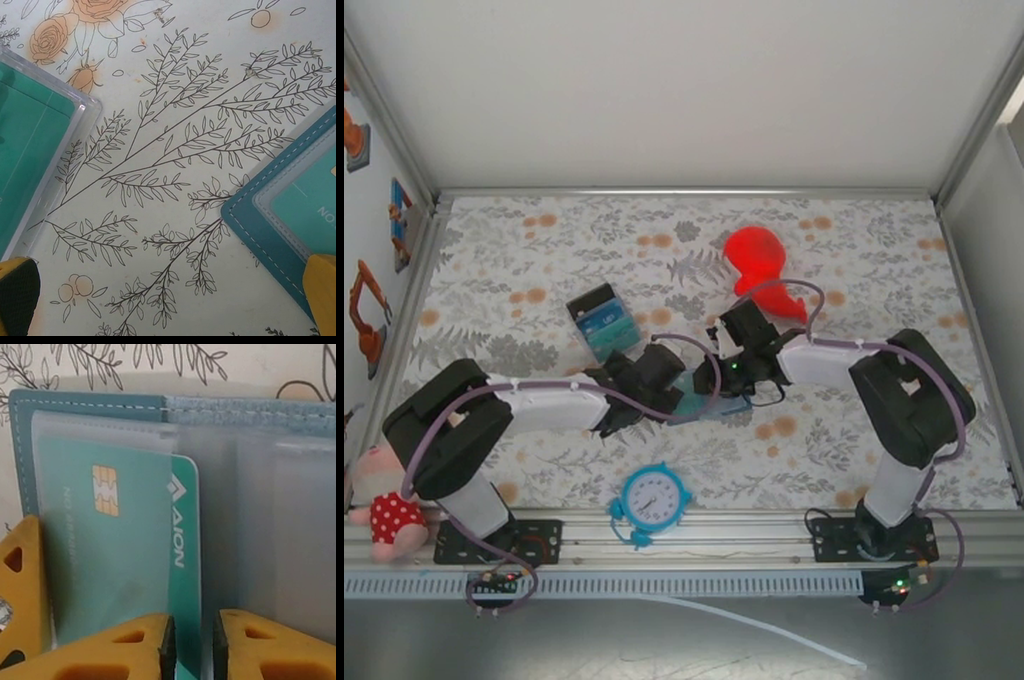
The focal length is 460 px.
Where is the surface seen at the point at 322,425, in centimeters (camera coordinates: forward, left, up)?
(7.4, -2.6, 1.4)

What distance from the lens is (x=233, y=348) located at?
0.083m

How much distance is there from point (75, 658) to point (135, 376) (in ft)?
0.194

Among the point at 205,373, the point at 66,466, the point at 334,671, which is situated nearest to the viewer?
the point at 334,671

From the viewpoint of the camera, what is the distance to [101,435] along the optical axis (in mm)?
102

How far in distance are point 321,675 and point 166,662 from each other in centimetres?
2.5

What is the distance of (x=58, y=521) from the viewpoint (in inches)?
4.71

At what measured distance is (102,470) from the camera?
0.104 metres

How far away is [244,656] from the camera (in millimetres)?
73

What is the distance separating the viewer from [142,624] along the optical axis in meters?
0.086

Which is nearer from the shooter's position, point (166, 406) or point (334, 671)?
point (334, 671)

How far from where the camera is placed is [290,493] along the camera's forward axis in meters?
0.080

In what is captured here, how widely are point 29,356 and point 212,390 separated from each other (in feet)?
0.193

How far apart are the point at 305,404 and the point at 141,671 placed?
5.1 cm

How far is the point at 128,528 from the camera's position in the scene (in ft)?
0.337

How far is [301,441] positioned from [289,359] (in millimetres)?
15

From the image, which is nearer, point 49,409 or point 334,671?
point 334,671

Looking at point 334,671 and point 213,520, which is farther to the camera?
point 213,520

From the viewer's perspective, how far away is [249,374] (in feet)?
0.272

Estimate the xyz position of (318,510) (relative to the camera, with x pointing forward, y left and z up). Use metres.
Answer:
(0.077, -0.026, 0.000)

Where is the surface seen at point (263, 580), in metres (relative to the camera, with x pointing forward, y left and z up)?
(0.088, -0.018, -0.013)

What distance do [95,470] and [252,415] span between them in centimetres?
4.0

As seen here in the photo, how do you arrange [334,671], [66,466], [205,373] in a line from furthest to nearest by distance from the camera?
[66,466], [205,373], [334,671]
